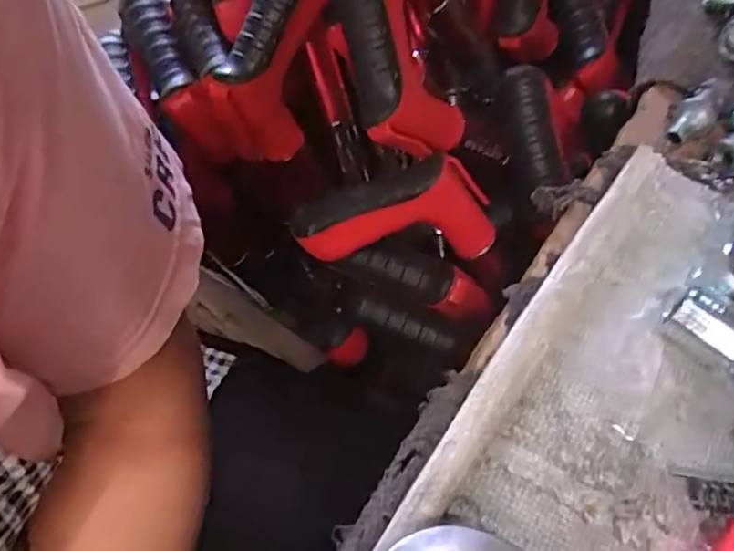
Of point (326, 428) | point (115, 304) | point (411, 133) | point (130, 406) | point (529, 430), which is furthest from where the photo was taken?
point (326, 428)

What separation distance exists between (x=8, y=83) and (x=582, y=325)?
24.6 centimetres

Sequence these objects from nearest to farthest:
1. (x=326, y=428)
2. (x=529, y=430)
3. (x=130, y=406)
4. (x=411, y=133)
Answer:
(x=529, y=430) → (x=130, y=406) → (x=411, y=133) → (x=326, y=428)

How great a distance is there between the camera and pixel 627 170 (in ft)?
1.038

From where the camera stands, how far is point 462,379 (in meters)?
0.280

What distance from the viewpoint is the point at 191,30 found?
1.449 ft

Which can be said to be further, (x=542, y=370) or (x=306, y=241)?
(x=306, y=241)

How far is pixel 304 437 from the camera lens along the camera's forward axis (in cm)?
40.9

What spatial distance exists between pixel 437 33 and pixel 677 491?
33.9 cm

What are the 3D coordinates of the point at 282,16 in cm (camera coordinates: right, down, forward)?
(-5.1, -15.4, 36.7)

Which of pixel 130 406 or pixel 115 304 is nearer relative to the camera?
pixel 115 304

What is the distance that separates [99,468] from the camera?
30.9 centimetres

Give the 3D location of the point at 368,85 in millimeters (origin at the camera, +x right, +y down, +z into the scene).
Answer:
(1, -110, 356)

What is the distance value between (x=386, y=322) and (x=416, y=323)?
0.89 inches

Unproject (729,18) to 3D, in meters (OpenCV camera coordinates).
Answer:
(0.215, -0.152, 0.368)

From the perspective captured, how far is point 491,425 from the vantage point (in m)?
0.266

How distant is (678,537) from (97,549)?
28.0 cm

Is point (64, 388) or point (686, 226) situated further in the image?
point (686, 226)

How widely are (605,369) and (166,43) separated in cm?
36.1

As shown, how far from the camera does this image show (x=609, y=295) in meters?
0.299

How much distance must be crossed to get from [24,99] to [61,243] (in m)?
0.056

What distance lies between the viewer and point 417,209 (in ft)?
1.284

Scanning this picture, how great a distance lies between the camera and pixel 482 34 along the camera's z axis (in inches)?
17.94
